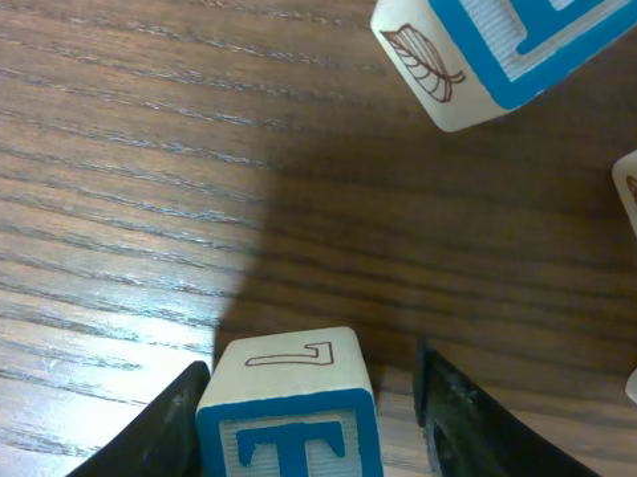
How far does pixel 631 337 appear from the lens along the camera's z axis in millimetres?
101

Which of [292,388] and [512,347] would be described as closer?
[292,388]

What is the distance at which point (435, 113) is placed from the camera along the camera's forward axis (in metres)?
0.089

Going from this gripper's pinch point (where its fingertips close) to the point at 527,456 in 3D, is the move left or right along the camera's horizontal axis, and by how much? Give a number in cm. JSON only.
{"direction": "right", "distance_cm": 3.1}

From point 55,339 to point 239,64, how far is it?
7.7cm

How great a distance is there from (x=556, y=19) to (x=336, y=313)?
6.8cm

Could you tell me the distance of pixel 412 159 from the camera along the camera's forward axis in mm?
95

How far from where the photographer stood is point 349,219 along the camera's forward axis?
9.7 cm

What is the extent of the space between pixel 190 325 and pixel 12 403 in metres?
0.049

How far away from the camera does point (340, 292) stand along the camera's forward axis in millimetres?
99

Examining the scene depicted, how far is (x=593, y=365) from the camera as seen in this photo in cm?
10.2

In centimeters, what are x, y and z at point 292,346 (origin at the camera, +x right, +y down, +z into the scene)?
(-0.6, 2.3, 9.2)

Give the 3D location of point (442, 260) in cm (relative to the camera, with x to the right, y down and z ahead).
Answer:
(2.8, 0.5, 9.8)

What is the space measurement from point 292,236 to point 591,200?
6.7 cm

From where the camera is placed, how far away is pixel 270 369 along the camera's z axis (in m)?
0.082

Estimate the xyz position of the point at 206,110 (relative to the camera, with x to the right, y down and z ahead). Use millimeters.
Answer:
(-24, -28, 93)

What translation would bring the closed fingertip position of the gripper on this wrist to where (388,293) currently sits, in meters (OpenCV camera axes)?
(0.019, -0.022, 0.004)

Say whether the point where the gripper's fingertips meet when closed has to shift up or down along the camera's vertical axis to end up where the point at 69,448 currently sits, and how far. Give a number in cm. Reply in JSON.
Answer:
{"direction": "down", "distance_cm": 1.7}

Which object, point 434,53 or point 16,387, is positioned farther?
point 16,387

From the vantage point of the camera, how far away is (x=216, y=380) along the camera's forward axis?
0.258 ft

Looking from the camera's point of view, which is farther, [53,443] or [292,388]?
[53,443]

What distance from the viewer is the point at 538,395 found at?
103mm

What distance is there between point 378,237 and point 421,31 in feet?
0.142

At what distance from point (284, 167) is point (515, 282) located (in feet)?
0.192

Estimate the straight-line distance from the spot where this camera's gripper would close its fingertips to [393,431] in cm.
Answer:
2.6
